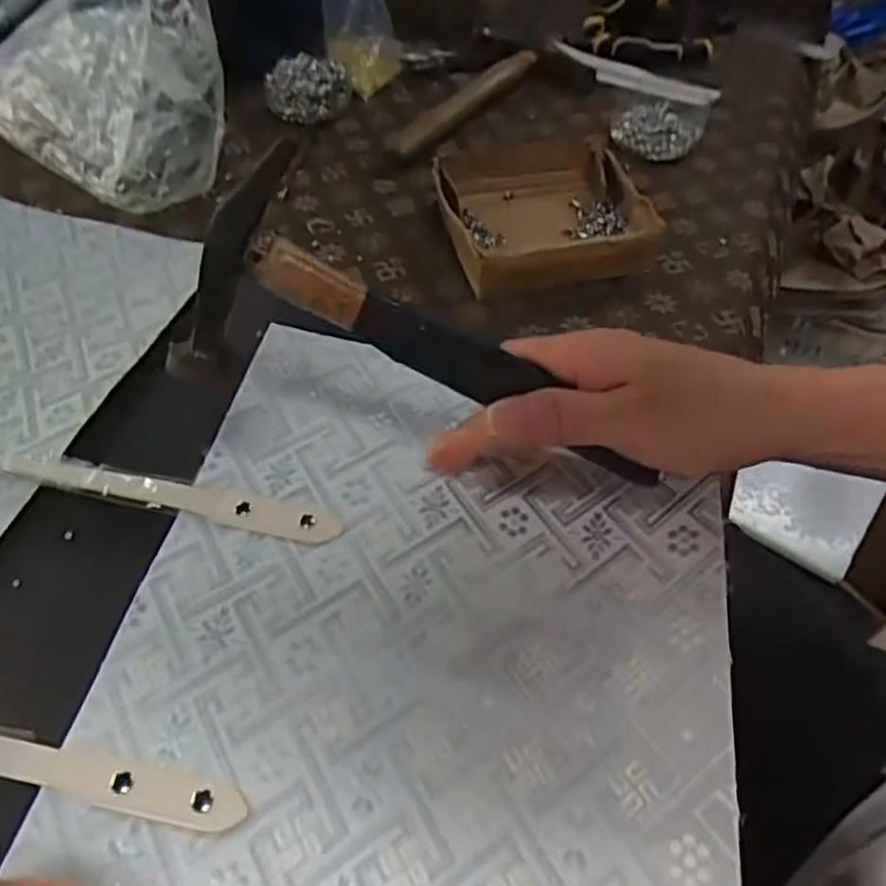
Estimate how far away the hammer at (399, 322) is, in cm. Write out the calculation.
Edges: (272, 146), (654, 485)
True size parallel to the image plane ≈ 22.6 cm
Apparent size = sqrt((654 - 272)^2 + (485 - 146)^2) = 511 px
Focal length ≈ 730 px
Depth = focal length * true size / apparent size = 730 * 22.6 / 511 = 32.3 cm
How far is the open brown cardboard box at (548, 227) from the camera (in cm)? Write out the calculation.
Edges: (446, 231), (650, 198)
True size parallel to the image plane ≈ 15.3 cm
Apparent size = sqrt((650 - 446)^2 + (231 - 198)^2) = 207 px
Depth = focal length * true size / apparent size = 730 * 15.3 / 207 = 54.0 cm
